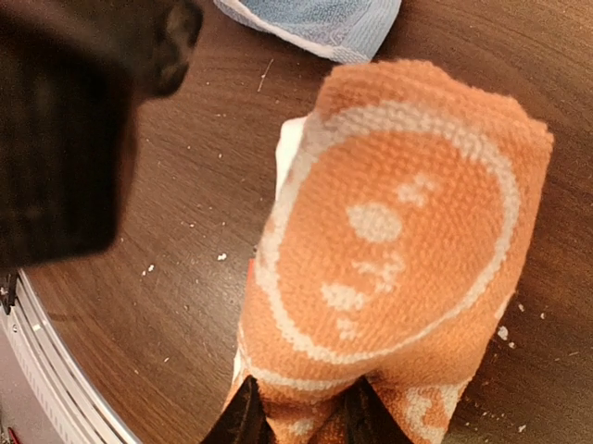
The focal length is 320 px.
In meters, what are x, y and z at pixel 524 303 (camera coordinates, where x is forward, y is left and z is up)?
(0.090, -0.080, -0.030)

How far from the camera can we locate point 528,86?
0.093 metres

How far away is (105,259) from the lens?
177mm

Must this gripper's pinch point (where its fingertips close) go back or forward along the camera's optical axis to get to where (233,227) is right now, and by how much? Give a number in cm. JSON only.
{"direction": "forward", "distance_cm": 4.6}

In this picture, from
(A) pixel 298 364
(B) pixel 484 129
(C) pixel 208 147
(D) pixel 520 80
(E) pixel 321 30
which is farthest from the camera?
(C) pixel 208 147

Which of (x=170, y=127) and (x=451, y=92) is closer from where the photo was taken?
(x=451, y=92)

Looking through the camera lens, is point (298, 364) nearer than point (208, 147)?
Yes

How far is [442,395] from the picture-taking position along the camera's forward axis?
0.257 ft

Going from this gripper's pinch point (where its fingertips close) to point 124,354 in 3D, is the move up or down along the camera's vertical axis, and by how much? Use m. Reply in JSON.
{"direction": "down", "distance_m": 0.031}

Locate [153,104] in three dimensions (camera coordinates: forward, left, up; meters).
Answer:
(0.170, 0.091, 0.071)

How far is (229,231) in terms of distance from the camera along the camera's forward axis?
13.9cm

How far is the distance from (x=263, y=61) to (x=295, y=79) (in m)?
0.022

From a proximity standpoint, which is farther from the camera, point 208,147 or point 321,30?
point 208,147

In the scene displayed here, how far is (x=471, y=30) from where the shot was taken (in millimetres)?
103

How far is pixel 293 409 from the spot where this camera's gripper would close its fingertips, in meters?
0.019

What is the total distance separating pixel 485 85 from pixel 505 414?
5.08 inches

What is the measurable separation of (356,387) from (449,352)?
29 mm

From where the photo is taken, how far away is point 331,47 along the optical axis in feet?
0.380

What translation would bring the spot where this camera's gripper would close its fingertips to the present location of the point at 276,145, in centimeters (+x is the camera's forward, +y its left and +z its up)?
(4.1, 1.2, 8.7)

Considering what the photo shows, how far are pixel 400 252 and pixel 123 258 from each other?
176 mm

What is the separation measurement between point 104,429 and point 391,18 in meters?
0.324

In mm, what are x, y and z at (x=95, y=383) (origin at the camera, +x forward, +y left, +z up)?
(180, 155, -124)

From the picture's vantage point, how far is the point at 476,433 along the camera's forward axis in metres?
0.091

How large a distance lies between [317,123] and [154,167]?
0.145 metres

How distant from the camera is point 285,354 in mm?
61

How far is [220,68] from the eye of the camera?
150 millimetres

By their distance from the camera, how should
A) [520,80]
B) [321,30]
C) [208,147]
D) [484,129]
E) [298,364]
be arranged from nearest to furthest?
1. [484,129]
2. [298,364]
3. [520,80]
4. [321,30]
5. [208,147]
